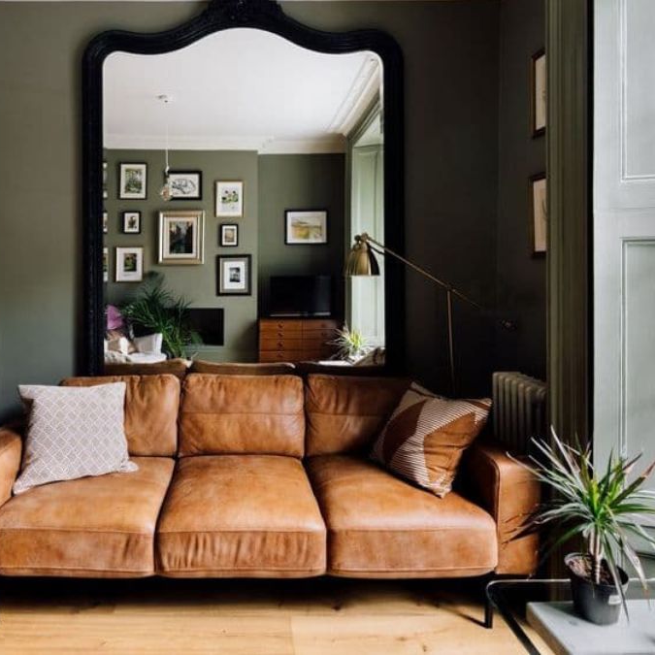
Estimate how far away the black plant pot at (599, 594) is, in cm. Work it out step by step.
Edges: (590, 556), (590, 623)
Actual span ≈ 15.9 cm
Span in the image = 623 − 556 = 67 px
Focal length ≈ 620 px
Depth = focal length × actual span / span in the image = 620 × 15.9 / 67 = 147.1 cm
